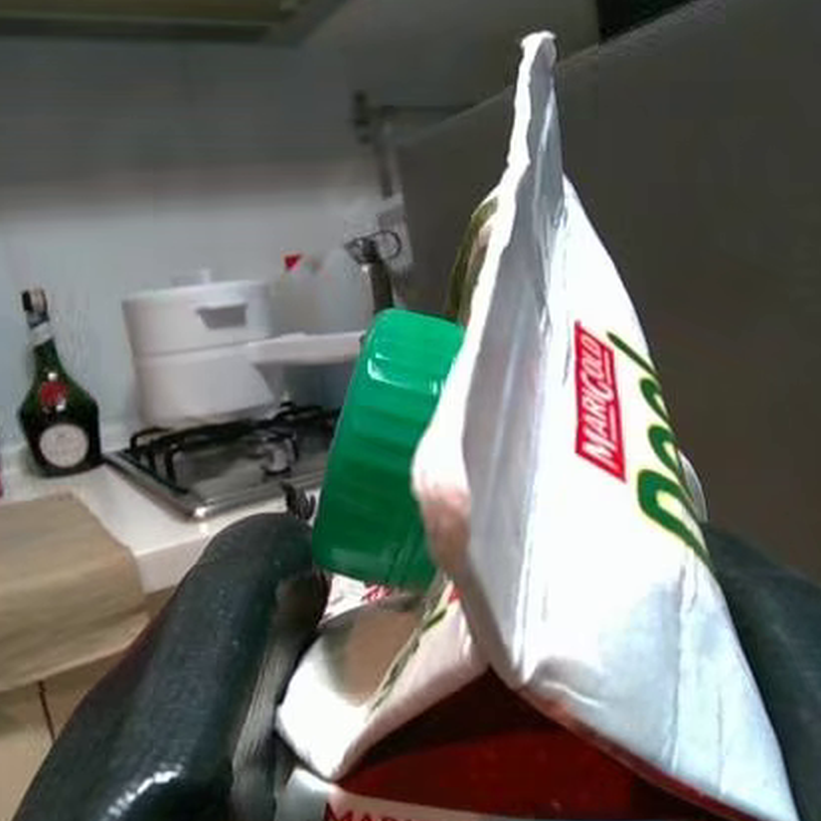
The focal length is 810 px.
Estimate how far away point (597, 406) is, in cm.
7.1
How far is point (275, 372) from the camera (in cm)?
101.8
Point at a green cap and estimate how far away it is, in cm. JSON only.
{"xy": [370, 537], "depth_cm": 8.2}
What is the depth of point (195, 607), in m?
0.072
